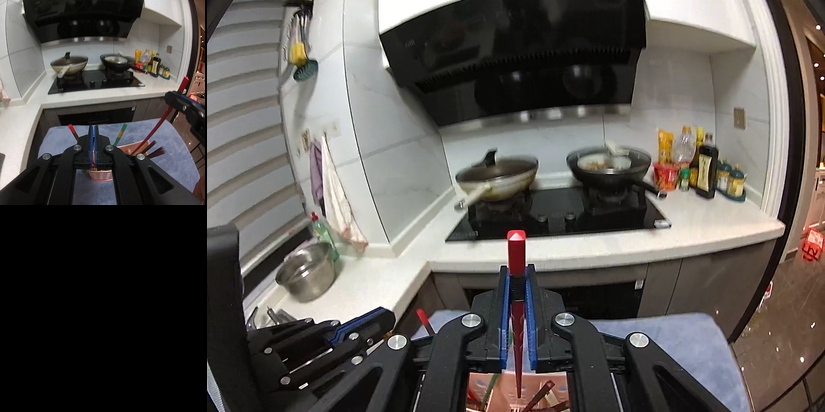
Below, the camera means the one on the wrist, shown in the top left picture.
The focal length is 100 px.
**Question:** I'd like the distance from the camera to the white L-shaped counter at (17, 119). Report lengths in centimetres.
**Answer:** 41.5 centimetres.

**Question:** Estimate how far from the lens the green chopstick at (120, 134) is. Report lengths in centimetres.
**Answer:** 22.8 centimetres.

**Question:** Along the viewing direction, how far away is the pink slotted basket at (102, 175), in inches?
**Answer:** 9.0 inches.

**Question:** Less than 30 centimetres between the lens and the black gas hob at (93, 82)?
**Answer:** Nope.

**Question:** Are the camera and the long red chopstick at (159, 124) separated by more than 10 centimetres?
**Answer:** Yep.

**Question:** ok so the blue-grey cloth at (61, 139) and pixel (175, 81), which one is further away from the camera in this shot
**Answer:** Pixel (175, 81).

